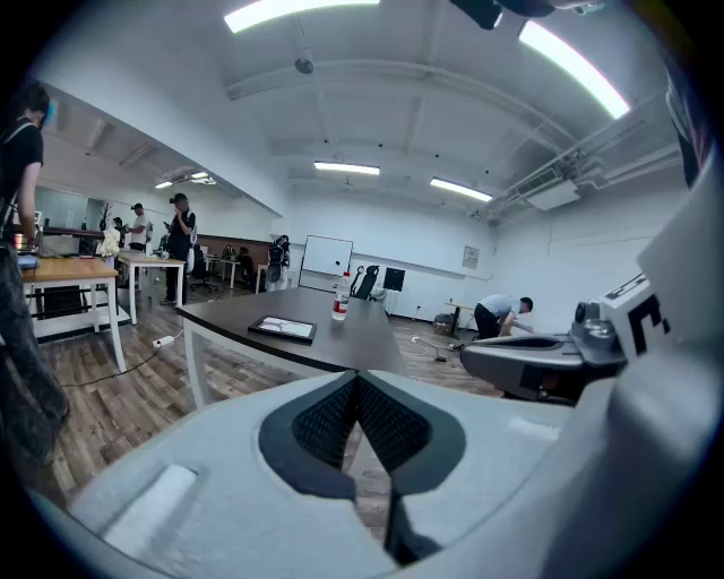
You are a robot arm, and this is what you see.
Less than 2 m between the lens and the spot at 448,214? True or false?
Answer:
false
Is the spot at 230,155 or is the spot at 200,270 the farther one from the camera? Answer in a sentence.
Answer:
That would be the spot at 200,270.
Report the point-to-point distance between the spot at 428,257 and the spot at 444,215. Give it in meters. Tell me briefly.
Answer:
1.24 m
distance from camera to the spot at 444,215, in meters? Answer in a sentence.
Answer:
It's roughly 4.07 m from the lens.
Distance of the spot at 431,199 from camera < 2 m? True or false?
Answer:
false
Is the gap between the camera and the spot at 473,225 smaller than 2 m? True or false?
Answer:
false
